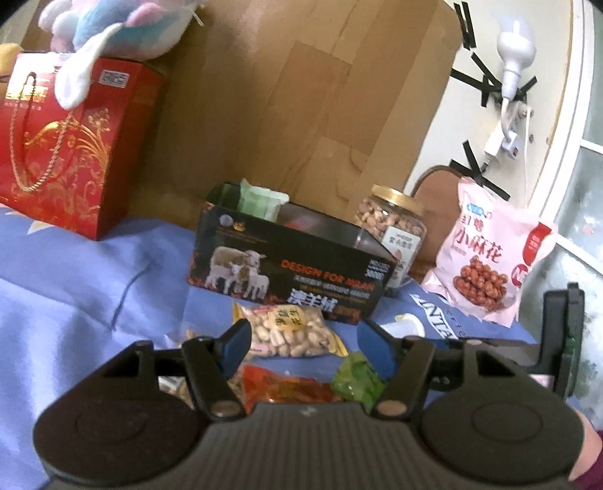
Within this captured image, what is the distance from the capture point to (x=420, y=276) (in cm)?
52.5

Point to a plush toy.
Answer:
[121,26]

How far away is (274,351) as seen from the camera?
8.21 inches

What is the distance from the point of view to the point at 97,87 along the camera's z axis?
0.581 ft

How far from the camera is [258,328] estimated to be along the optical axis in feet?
0.720

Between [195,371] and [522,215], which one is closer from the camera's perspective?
[195,371]

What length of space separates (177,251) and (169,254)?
1.3cm

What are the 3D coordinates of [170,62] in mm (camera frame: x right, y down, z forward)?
(-188, -270, 279)

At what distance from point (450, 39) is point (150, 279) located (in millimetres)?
580

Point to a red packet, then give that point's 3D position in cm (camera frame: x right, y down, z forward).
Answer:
(286, 388), at (-1.5, 8.5, 17.2)

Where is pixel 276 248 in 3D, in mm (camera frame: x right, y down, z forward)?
(-29, -10, 254)

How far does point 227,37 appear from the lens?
0.926ft

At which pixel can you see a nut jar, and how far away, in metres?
(392, 225), 0.374 metres

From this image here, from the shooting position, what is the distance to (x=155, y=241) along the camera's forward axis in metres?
0.291

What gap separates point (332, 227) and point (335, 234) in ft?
0.039

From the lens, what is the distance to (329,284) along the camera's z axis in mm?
277

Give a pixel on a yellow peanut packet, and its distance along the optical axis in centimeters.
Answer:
(290, 331), 22.1 centimeters

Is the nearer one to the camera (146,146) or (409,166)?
(146,146)

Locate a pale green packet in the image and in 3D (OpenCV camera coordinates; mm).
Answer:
[260,200], at (-58, -72, 335)

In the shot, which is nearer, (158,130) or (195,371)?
(195,371)

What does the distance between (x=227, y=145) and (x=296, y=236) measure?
20.5cm

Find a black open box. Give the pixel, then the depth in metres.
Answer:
(293, 260), 0.261 metres

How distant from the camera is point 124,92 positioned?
192 millimetres
